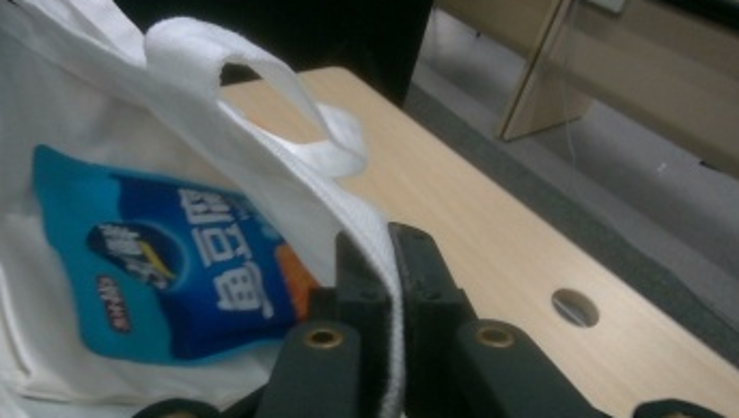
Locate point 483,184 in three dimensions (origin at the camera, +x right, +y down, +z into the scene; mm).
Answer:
(148, -32, 627)

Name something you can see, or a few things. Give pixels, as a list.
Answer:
- blue packet [171, 268]

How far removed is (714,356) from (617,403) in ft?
0.457

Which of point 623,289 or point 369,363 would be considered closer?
point 369,363

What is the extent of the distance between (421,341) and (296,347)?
2.2 cm

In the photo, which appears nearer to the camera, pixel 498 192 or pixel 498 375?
pixel 498 375

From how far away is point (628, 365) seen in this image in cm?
45.4

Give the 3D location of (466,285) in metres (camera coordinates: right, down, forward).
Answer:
(0.099, 0.079, 0.489)

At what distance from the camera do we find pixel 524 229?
1.885 ft

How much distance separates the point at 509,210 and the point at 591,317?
0.531 feet

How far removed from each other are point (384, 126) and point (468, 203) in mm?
183

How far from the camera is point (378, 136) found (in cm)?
66.7

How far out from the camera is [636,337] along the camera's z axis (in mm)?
481

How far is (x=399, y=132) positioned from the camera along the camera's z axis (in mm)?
686

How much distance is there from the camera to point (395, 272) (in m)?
0.089

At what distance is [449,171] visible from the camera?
635mm

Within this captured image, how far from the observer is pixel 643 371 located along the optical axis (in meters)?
0.452

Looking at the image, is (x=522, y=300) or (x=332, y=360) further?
(x=522, y=300)
